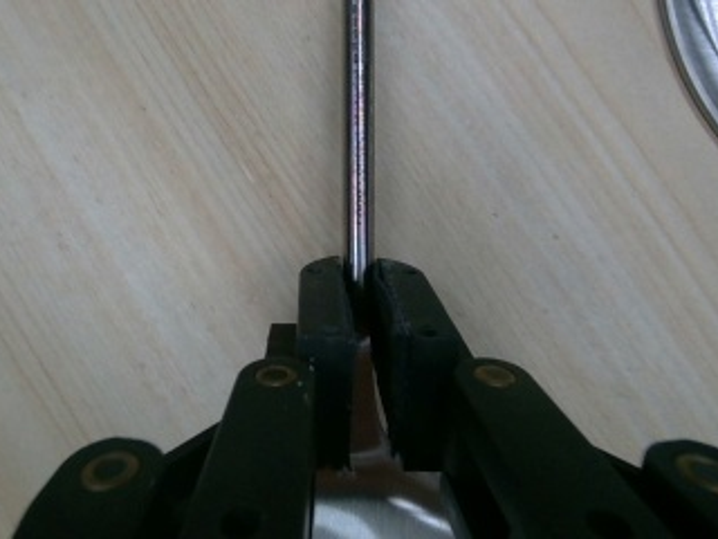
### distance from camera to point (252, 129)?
Roughly 11.7 cm.

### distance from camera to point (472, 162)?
Roughly 12.1 cm.

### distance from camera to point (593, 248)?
Roughly 12.3 cm.

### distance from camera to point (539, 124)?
Roughly 12.3 cm.

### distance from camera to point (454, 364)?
Roughly 7.4 cm.

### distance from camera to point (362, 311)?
Roughly 9.3 cm.

